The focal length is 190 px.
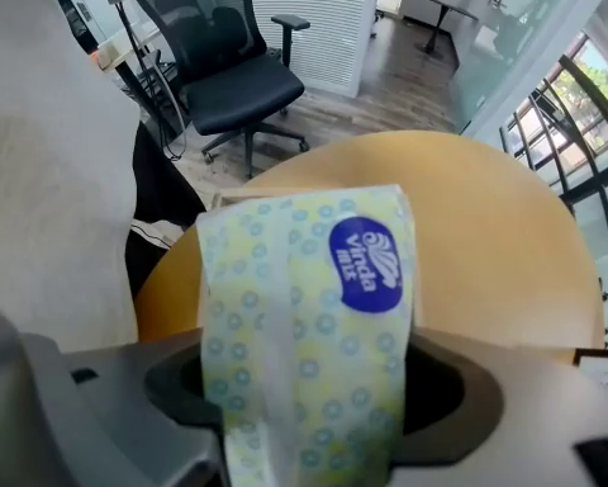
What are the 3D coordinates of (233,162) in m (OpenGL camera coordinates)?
(-0.478, 0.538, -1.184)

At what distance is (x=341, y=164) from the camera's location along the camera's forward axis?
241 mm

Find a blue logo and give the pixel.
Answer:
(366, 266)

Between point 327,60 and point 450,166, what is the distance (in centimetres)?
144.7

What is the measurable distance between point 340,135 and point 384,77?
2.872 feet

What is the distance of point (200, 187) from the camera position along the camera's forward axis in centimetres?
116.8

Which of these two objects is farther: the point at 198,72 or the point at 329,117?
the point at 329,117

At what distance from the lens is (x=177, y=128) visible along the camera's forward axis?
1245 millimetres

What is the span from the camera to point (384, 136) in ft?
0.819

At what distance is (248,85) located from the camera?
73.3 centimetres

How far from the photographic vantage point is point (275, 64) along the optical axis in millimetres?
764

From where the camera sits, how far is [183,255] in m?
0.214

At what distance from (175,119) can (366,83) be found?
165.8 cm

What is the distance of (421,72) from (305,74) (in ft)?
3.841

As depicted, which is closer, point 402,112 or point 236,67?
point 236,67

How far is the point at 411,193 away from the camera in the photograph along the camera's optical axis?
0.217 m

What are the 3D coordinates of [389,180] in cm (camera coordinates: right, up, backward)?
(11.0, 8.1, -22.5)

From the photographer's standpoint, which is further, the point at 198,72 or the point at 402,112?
the point at 402,112
